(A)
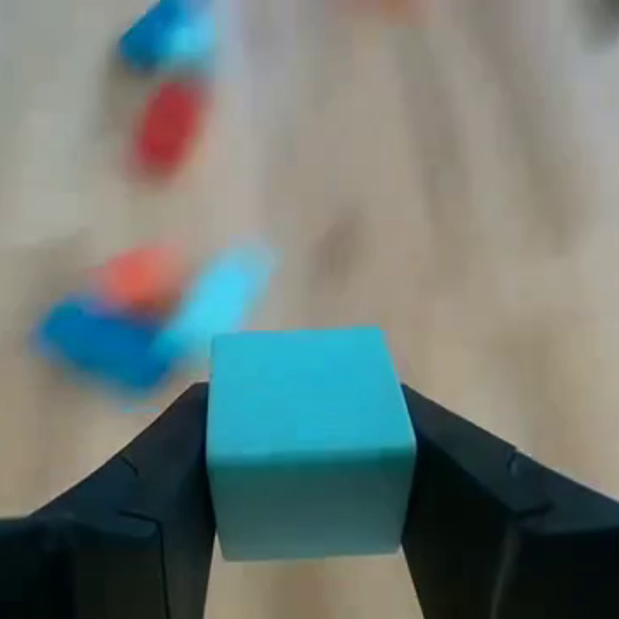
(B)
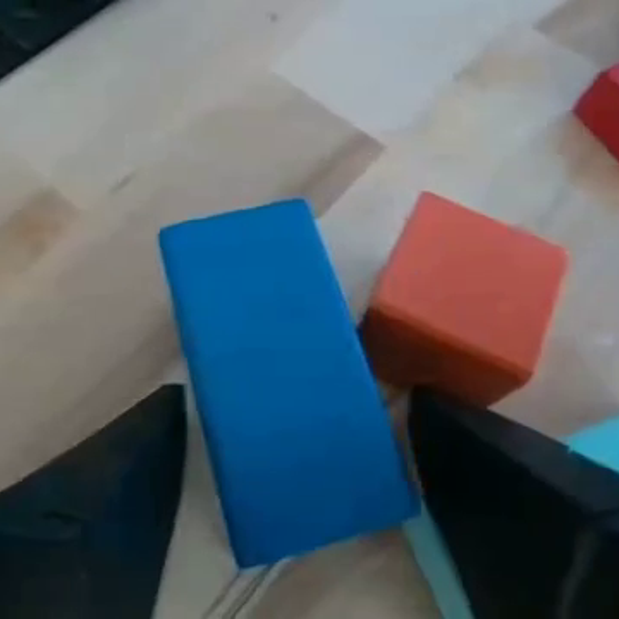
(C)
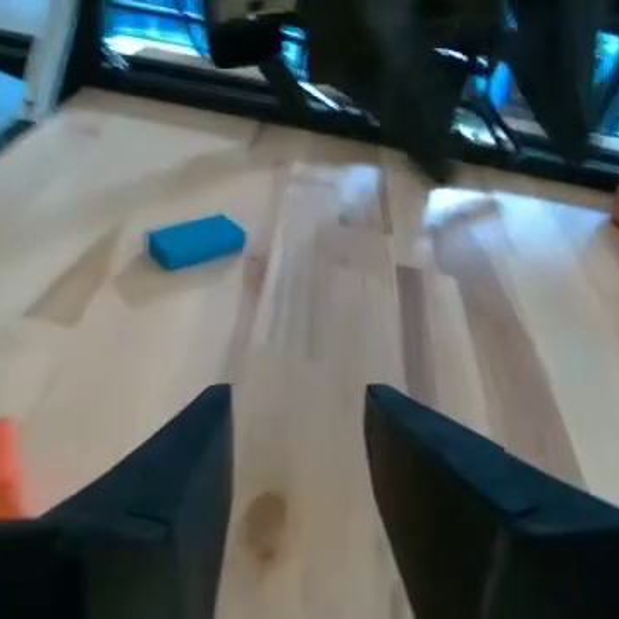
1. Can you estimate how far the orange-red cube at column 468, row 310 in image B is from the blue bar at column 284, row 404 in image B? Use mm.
36 mm
